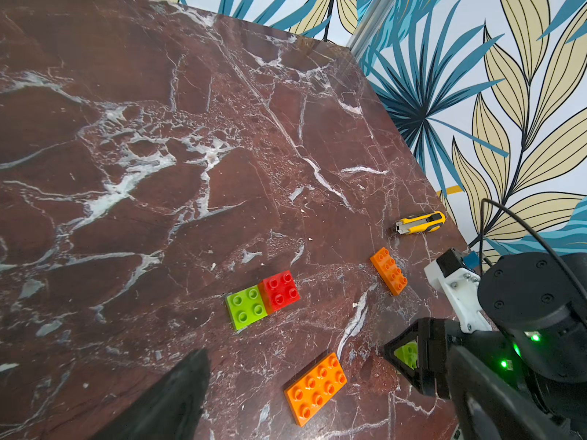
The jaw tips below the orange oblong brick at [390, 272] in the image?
yes

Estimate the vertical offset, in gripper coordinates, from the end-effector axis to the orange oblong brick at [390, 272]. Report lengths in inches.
down by 5.9 in

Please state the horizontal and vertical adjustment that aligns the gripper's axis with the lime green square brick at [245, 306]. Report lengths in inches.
left by 3.2 in, down by 3.8 in

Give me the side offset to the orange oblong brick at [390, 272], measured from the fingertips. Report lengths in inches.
right by 3.8 in

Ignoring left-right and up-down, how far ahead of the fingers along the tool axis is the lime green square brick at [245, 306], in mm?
about 122 mm

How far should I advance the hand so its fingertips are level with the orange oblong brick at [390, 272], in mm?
about 239 mm

